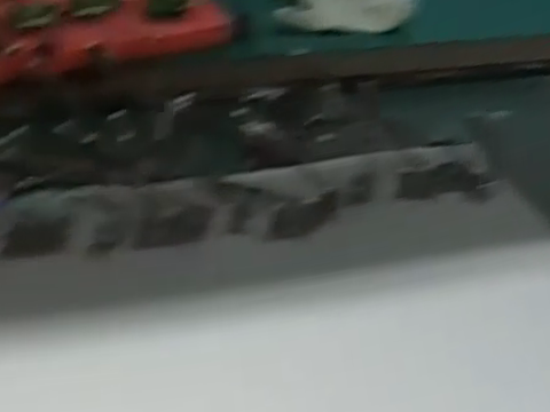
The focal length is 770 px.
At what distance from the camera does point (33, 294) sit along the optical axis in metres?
0.542

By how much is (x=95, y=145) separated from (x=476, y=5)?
55.5cm

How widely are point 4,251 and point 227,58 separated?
306 millimetres

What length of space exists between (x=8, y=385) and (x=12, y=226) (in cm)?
11.8

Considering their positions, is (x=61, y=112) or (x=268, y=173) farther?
(x=61, y=112)

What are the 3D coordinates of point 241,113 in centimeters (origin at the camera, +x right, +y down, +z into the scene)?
(-3.1, -8.6, 71.4)

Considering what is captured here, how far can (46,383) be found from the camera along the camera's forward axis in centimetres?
53.1

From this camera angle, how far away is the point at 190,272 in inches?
22.42

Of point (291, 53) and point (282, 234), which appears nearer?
point (282, 234)

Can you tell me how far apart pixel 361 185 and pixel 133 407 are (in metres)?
0.248

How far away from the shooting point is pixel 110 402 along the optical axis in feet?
1.774

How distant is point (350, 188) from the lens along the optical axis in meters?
0.621

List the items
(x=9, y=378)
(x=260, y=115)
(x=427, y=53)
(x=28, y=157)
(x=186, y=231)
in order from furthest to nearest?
(x=427, y=53)
(x=260, y=115)
(x=28, y=157)
(x=186, y=231)
(x=9, y=378)

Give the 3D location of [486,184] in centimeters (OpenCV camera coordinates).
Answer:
(16.9, -1.7, 62.3)

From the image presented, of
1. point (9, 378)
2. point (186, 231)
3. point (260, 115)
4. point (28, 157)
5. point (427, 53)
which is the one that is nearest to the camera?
point (9, 378)

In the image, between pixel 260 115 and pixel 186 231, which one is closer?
pixel 186 231

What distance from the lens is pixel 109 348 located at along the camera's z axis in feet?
1.804

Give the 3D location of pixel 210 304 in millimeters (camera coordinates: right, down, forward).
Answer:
(-48, 74, 571)

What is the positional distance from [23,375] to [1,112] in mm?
262

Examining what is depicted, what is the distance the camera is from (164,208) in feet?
1.926

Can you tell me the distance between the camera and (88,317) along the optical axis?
55.0 centimetres

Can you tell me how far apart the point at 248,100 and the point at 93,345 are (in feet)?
0.948

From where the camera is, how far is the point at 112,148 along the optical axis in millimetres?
662
